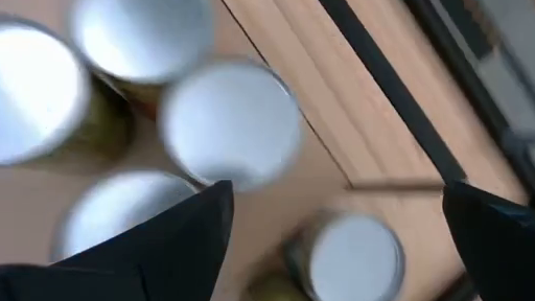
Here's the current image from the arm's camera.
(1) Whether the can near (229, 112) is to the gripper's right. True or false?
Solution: false
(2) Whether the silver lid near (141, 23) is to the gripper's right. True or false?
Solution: false
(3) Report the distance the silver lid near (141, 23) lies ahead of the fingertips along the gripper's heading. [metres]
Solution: 0.085 metres
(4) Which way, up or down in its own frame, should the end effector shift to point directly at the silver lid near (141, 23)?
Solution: up
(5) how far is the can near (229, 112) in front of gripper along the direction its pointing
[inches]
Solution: 2.9 inches
